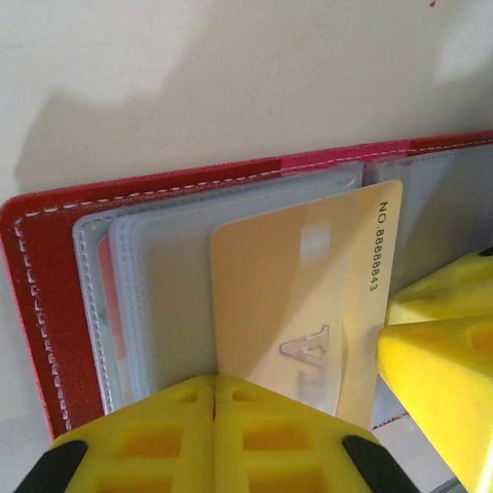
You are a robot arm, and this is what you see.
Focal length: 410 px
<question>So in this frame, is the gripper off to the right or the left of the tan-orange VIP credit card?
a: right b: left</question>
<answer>b</answer>
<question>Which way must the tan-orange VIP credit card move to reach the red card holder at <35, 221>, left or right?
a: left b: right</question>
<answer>a</answer>
